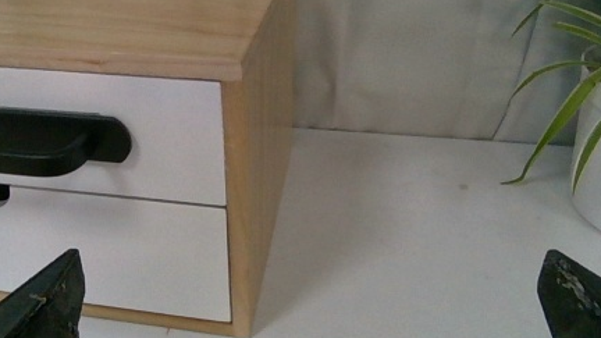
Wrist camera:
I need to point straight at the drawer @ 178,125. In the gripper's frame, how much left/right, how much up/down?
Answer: 4.9 centimetres left, 7.2 centimetres down
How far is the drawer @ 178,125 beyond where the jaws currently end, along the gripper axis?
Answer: 18.2 centimetres
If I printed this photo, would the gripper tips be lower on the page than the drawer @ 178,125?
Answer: yes
